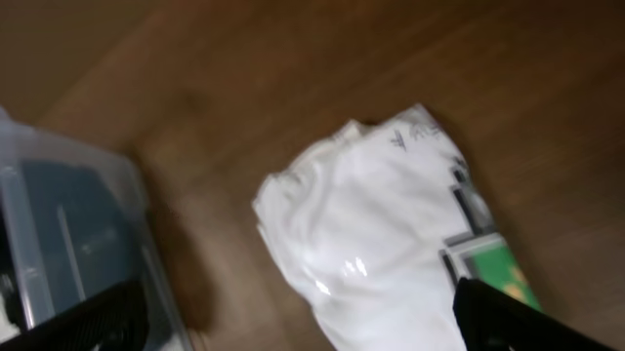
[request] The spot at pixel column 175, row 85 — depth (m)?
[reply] 0.354 m
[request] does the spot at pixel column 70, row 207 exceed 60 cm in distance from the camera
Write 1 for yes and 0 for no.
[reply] 0
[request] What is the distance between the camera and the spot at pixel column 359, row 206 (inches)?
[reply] 9.1 in
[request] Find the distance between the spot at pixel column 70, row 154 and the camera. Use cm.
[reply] 29.5 cm
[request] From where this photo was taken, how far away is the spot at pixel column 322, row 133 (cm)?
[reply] 28.4 cm
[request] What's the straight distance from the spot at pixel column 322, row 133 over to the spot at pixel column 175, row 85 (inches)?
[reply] 7.4 in
